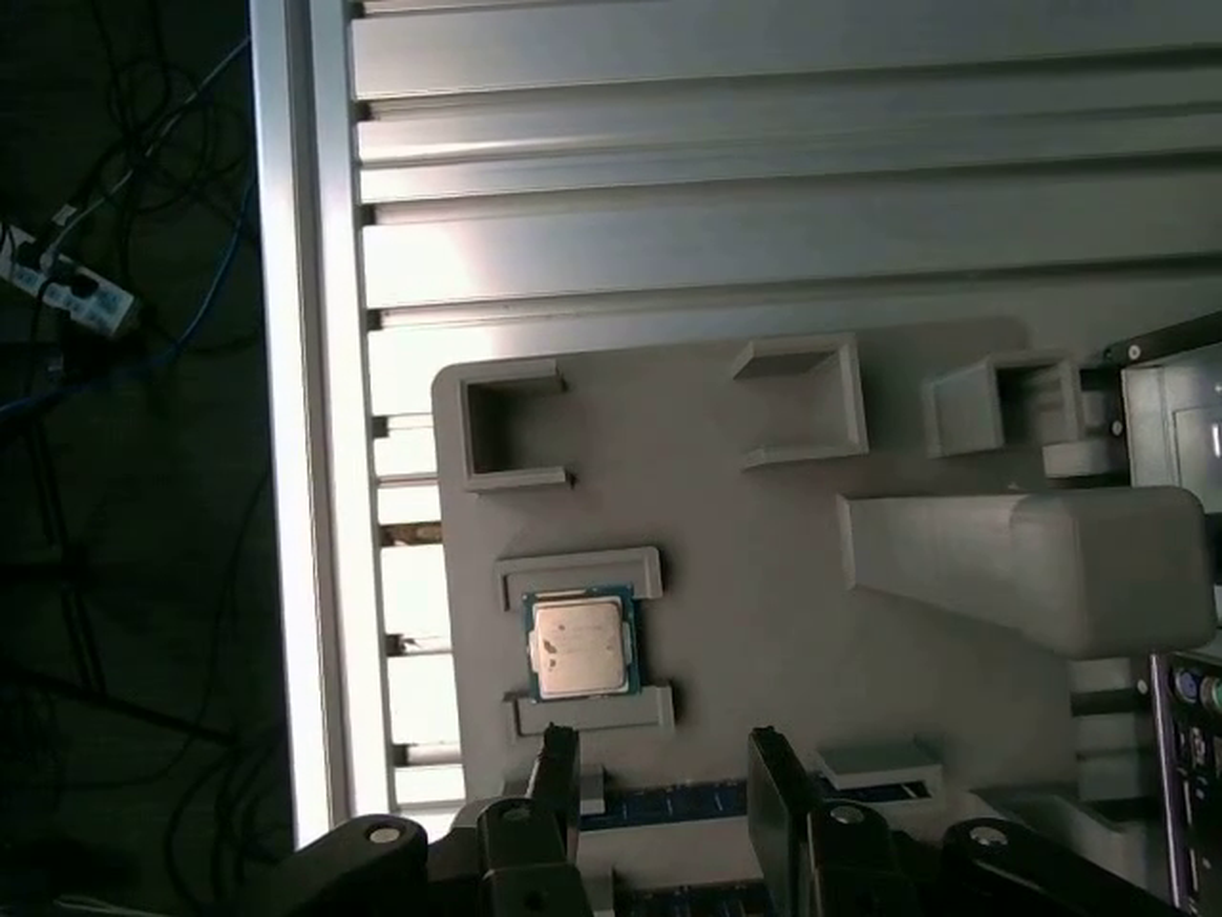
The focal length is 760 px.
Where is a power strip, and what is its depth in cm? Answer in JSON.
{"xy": [58, 293], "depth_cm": 108.3}
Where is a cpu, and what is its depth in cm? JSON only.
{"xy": [579, 640], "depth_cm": 25.5}
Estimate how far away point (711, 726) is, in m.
0.268
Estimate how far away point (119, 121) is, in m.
1.139
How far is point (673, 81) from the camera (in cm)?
28.4
